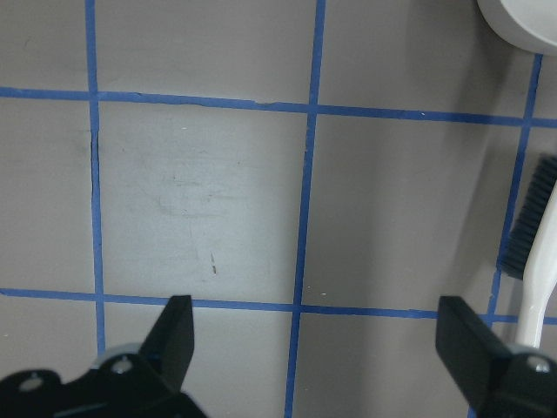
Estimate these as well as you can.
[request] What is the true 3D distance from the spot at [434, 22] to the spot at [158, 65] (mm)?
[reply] approx. 298mm
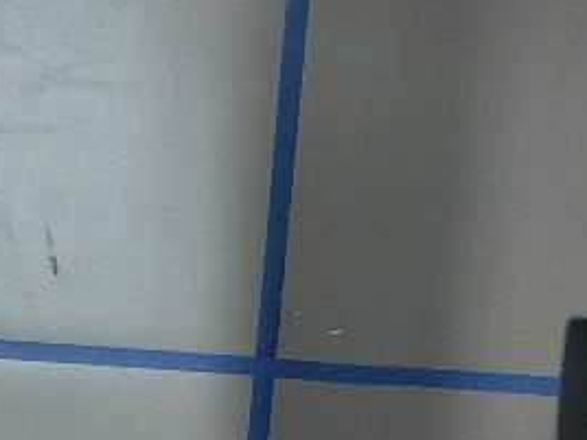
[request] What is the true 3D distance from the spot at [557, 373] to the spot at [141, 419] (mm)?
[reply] approx. 198mm
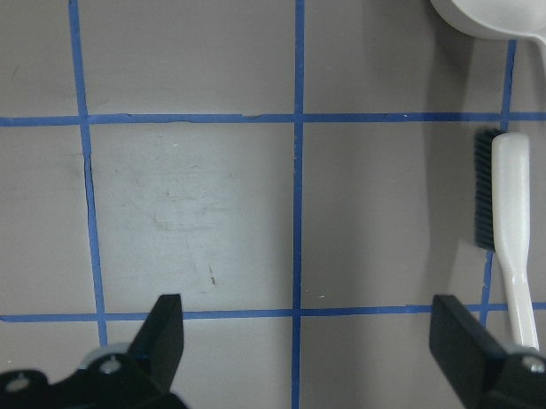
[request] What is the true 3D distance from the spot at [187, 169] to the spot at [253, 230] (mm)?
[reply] approx. 105mm
